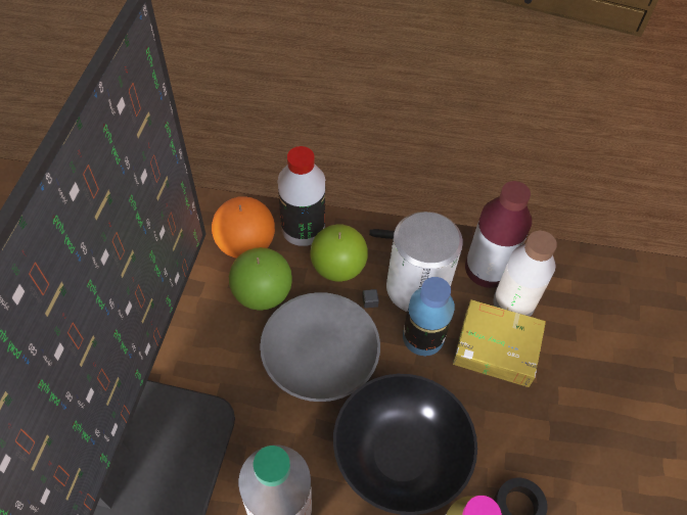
In this image, the depth of the bowl near [405, 443] is roughly 29.9 inches.
In camera coordinates, the bottle near [302, 197] has a depth of 32.1 inches.
In this image, pixel [535, 359] is behind pixel [47, 272] by roughly 12.6 inches.
In this image, the depth of pixel [75, 505] is roughly 23.4 inches.
From pixel [75, 505] to pixel [455, 217] it is 62.8 inches.
The depth of pixel [187, 467] is 28.9 inches.
Measured from the camera, pixel [469, 131] is 88.2 inches away.
